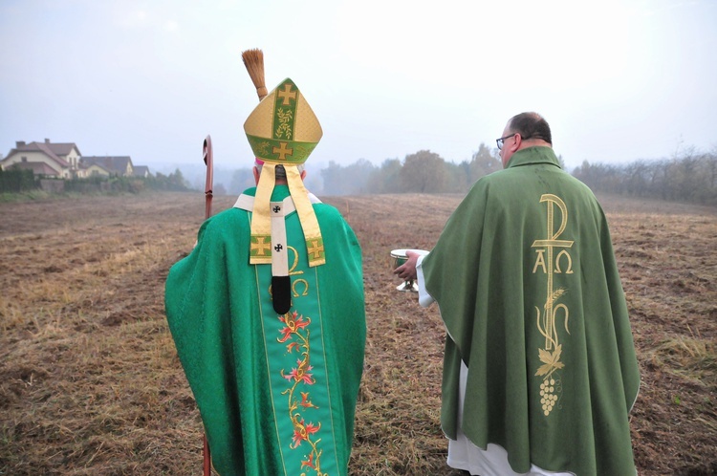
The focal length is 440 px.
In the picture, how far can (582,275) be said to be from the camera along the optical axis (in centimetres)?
231

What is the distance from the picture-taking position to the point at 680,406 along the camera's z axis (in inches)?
153

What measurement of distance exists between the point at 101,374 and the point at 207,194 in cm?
344

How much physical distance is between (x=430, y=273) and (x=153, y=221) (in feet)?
68.5

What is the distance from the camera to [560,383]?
2.28 m

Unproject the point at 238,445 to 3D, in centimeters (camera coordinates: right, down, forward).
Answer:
(-64, 110, 231)

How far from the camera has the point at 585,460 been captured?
2.20 metres

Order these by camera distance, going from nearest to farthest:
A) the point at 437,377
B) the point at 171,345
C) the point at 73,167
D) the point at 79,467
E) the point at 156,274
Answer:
the point at 79,467
the point at 437,377
the point at 171,345
the point at 156,274
the point at 73,167

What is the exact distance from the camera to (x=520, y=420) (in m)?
2.22

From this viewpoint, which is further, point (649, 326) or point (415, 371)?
point (649, 326)

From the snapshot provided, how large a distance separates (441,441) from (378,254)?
7615 mm

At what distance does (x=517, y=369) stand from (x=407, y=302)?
16.1 ft

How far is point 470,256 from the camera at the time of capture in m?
2.33

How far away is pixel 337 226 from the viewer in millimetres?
2391

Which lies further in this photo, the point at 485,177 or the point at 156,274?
the point at 156,274

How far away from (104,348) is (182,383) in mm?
1603

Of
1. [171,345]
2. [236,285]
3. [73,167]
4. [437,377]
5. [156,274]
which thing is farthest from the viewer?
[73,167]

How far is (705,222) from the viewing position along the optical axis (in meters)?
14.8

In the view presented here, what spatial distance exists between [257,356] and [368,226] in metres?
14.3

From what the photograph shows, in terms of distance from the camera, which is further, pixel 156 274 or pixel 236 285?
pixel 156 274

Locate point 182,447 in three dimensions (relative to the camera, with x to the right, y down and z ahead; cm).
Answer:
(-140, 166, 346)

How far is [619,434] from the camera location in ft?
7.52

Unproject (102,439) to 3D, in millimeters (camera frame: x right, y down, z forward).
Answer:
(-2084, 1640, 3553)
